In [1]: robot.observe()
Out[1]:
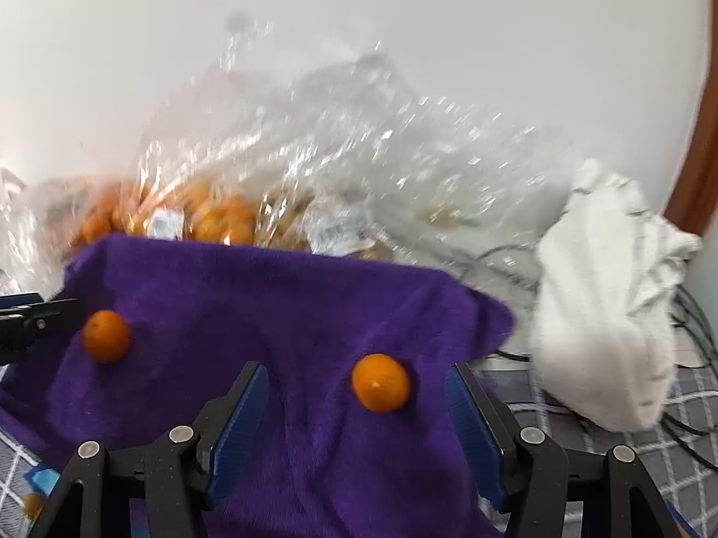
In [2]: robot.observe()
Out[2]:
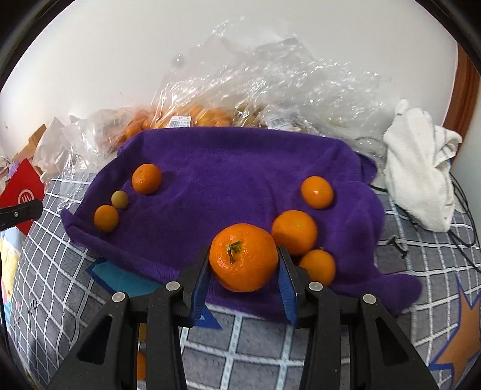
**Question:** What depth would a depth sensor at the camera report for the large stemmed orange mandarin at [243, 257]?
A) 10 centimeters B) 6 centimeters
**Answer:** A) 10 centimeters

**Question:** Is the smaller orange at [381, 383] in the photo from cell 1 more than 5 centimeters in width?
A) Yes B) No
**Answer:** B) No

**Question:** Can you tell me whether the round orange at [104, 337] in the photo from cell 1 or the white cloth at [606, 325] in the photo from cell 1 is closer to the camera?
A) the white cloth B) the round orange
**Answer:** A) the white cloth

